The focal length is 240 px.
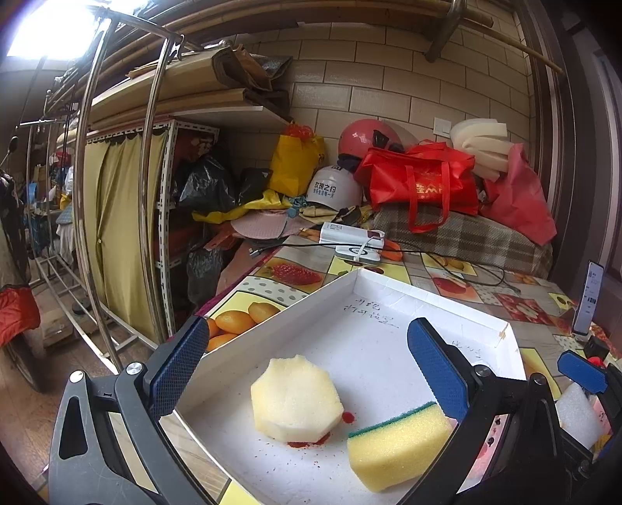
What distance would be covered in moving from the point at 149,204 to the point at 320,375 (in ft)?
2.899

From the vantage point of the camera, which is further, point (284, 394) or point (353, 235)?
point (353, 235)

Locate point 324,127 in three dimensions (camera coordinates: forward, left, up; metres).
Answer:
(0.977, -0.076, 0.576)

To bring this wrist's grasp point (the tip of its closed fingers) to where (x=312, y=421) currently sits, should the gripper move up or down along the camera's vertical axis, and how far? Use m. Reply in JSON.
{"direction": "down", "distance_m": 0.073}

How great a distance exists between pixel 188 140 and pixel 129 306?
0.820m

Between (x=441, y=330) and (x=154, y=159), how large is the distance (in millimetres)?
978

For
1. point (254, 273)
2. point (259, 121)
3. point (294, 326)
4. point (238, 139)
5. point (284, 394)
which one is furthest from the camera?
point (238, 139)

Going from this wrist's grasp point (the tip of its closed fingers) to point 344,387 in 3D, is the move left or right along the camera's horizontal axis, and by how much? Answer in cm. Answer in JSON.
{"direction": "right", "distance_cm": 3.2}

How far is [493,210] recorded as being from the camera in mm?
654

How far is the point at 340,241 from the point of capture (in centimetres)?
52.0

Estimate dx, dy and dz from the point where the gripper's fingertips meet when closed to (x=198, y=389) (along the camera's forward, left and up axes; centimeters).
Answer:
(0.8, 7.8, -6.2)

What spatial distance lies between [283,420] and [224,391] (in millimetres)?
61

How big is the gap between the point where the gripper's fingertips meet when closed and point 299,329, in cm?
11.7

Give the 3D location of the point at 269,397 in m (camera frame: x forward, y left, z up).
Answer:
(0.139, 0.026, -0.096)

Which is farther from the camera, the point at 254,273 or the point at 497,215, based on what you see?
the point at 497,215

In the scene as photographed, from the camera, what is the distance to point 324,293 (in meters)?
0.276

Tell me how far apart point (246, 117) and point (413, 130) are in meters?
0.703

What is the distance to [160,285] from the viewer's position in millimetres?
864

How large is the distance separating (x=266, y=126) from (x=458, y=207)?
79.6 cm

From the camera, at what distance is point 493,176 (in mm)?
670

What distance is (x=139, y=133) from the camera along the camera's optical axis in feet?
2.358

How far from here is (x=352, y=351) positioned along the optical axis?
0.230 meters

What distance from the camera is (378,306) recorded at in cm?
32.3

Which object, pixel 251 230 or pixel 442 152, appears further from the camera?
pixel 251 230

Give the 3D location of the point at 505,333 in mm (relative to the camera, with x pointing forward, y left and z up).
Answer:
(222, -261, -105)

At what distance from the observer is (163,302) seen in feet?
2.921

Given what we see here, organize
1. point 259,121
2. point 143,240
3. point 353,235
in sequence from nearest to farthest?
point 353,235
point 143,240
point 259,121
